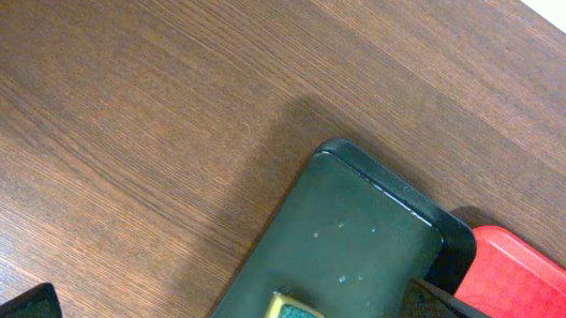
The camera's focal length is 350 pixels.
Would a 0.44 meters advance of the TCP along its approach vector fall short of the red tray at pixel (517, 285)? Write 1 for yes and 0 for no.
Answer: 0
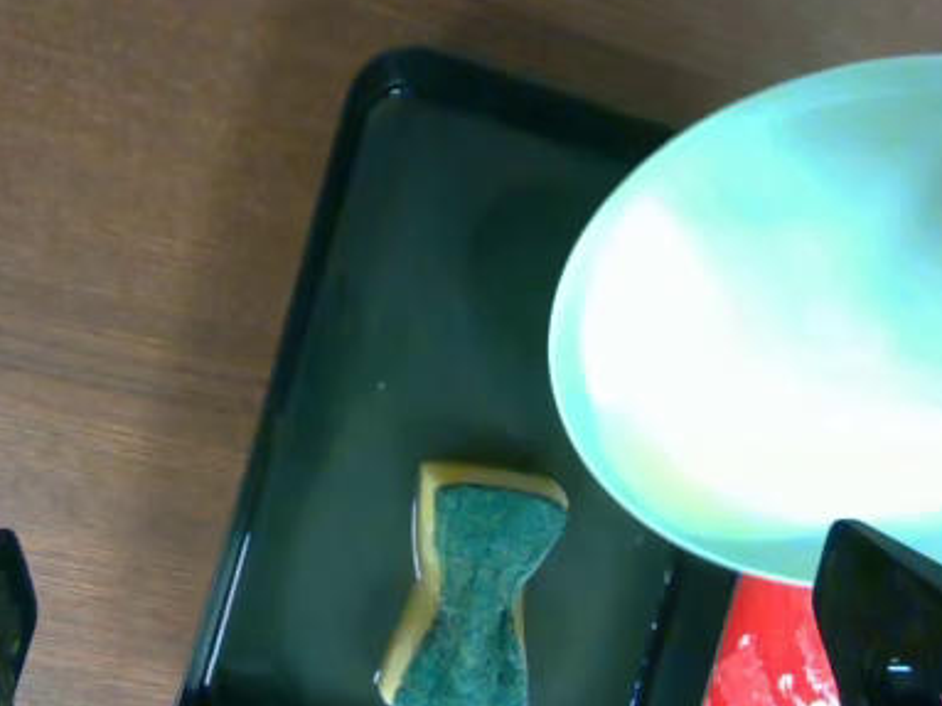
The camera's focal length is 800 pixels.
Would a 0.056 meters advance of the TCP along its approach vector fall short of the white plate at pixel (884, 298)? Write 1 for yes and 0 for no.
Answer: 1
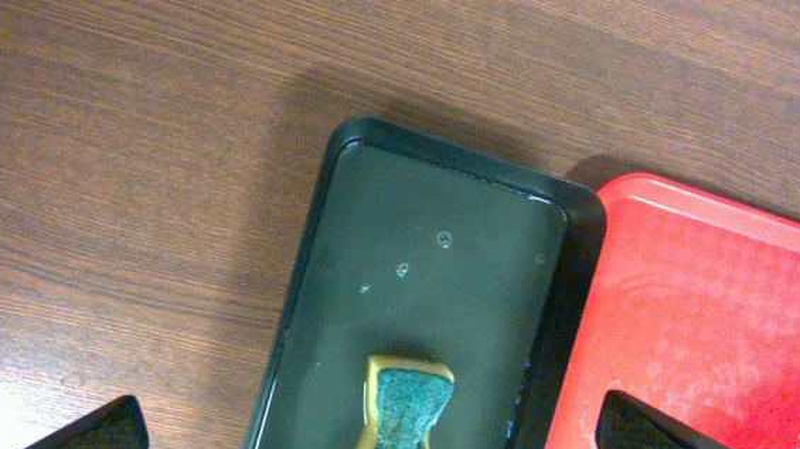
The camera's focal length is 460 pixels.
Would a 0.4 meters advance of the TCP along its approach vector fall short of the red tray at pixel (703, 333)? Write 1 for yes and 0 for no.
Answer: 0
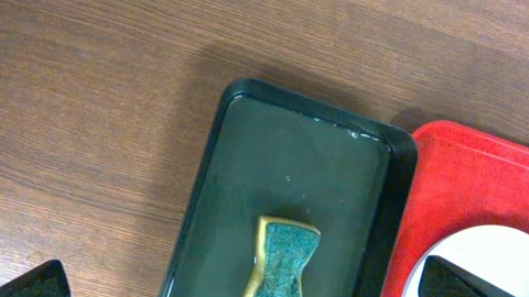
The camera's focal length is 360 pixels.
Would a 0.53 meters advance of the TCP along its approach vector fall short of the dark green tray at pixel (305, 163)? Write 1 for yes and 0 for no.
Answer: 0
